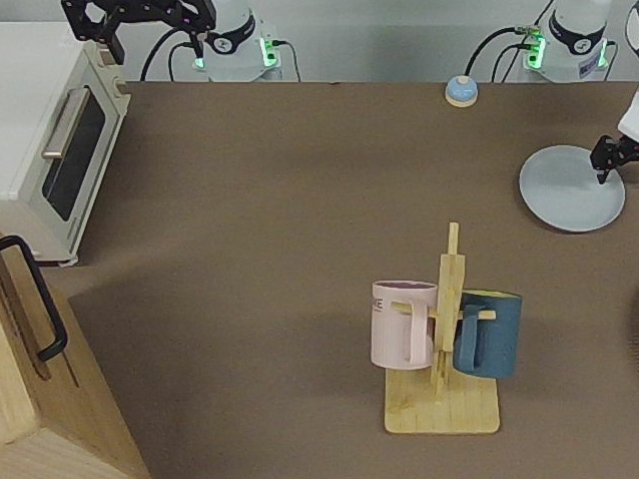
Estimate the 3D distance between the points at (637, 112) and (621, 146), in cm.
10.5
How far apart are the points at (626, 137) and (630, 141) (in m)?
0.011
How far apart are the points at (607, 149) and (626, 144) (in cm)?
3.2
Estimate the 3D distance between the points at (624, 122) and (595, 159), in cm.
14.2
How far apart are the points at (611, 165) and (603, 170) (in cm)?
1.6
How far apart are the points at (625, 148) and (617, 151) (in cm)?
3.9
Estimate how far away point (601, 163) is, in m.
1.025
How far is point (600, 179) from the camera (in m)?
1.071
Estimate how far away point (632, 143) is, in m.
0.981
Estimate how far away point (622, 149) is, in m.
1.004
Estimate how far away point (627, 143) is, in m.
0.995
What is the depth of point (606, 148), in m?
0.996
